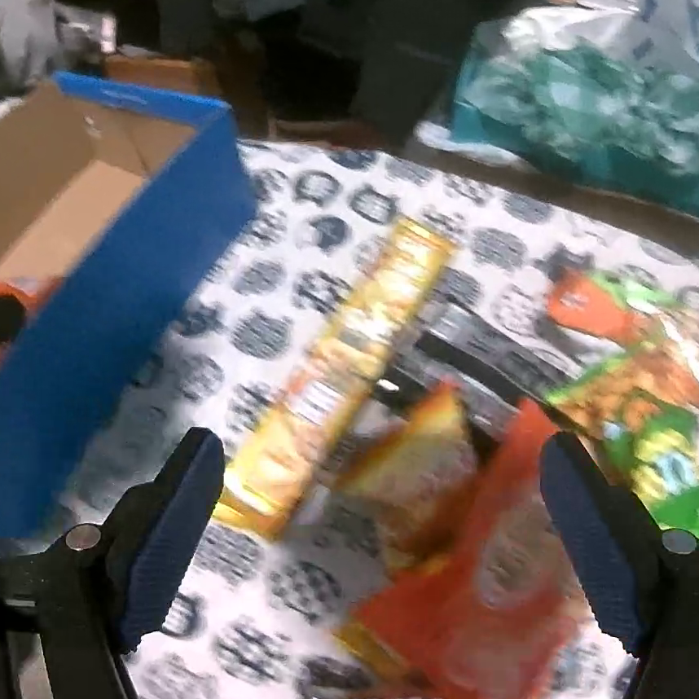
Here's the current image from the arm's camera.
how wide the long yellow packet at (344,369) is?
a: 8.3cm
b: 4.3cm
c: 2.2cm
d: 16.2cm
b
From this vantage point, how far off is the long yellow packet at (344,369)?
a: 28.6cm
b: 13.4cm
a
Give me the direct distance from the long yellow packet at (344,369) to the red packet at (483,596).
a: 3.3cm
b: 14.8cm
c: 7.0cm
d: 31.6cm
b
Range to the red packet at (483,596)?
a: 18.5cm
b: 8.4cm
a
